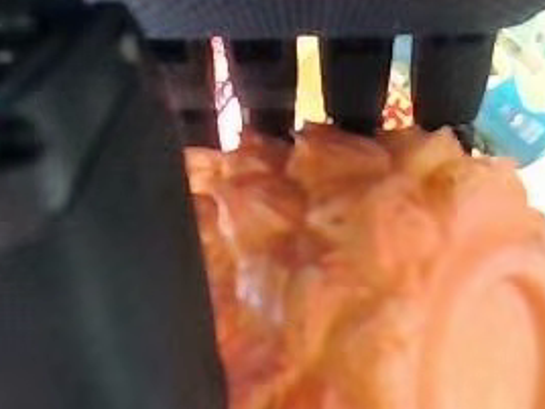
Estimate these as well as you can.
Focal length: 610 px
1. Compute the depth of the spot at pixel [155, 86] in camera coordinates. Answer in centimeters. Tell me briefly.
The spot at pixel [155, 86] sits 6.1 cm from the camera.
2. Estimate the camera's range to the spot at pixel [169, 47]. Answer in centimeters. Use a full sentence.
Seen from the camera, the spot at pixel [169, 47] lies at a depth of 10.3 cm.
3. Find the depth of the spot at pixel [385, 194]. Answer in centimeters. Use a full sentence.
The range from the camera to the spot at pixel [385, 194] is 9.5 cm.
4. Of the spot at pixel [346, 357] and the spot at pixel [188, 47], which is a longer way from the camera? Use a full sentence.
Of the pair the spot at pixel [346, 357] and the spot at pixel [188, 47], the one farther out is the spot at pixel [188, 47].
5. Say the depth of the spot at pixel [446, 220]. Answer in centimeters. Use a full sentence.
In this image, the depth of the spot at pixel [446, 220] is roughly 9.3 cm.
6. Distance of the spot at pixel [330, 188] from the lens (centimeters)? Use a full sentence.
Relative to the camera, the spot at pixel [330, 188] sits at a depth of 9.8 cm.
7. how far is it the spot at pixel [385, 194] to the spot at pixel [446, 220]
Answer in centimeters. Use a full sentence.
distance from the spot at pixel [385, 194] to the spot at pixel [446, 220] is roughly 1.0 cm
